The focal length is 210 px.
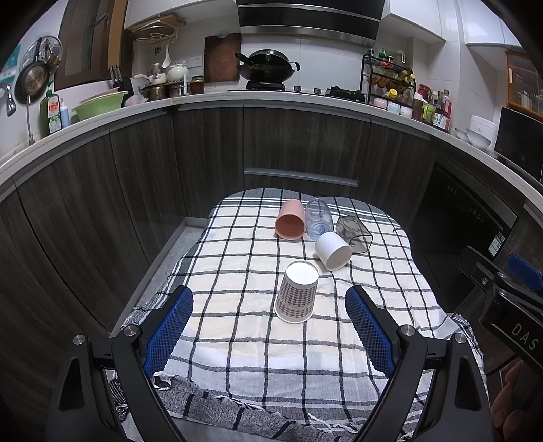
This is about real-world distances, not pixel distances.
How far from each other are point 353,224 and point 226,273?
33.6 centimetres

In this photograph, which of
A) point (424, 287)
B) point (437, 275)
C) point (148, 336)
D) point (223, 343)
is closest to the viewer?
point (148, 336)

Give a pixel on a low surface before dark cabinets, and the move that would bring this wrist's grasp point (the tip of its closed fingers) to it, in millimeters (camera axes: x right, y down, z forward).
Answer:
[305, 143], offset (173, -445, 780)

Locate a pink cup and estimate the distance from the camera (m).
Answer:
[290,220], 0.513 m

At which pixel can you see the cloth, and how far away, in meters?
[237, 340], 0.302 meters

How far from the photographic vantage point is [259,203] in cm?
65.3

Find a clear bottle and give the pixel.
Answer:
[318, 218]

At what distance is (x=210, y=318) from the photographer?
0.331 metres

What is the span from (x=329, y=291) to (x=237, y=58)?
1.515 m

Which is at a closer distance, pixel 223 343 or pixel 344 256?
pixel 223 343

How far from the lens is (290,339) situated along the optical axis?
1.009ft

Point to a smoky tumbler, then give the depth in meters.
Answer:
[355,234], 0.495 meters

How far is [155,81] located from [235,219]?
132.5 centimetres

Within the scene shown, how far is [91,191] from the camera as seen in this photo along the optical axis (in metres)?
0.495

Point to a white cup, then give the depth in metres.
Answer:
(333, 251), 0.403 metres

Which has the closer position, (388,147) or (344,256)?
(344,256)

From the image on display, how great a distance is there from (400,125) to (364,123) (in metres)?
0.192

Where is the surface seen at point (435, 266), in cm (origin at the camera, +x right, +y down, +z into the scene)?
(81.0, 17.1, 76.6)

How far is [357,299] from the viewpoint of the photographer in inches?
3.82

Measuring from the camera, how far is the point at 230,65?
3.625ft

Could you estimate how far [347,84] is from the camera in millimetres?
1114

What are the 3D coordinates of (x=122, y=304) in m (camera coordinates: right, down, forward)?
(-0.625, 0.312, 0.694)

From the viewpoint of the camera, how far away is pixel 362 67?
999 mm
